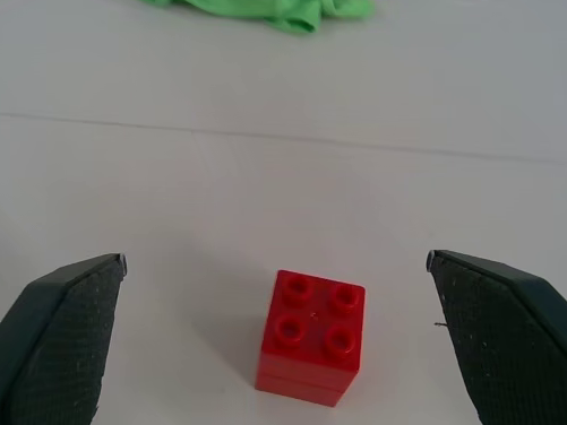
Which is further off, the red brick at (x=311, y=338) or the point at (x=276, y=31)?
The point at (x=276, y=31).
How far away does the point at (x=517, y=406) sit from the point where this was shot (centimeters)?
Roughly 7.2 cm.
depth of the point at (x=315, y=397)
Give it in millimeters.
Roughly 166 mm.
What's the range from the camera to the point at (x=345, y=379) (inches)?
Roughly 5.9 in.
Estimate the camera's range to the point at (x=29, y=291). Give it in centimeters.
Roughly 7.1 cm.
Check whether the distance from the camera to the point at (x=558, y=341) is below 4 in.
Yep.
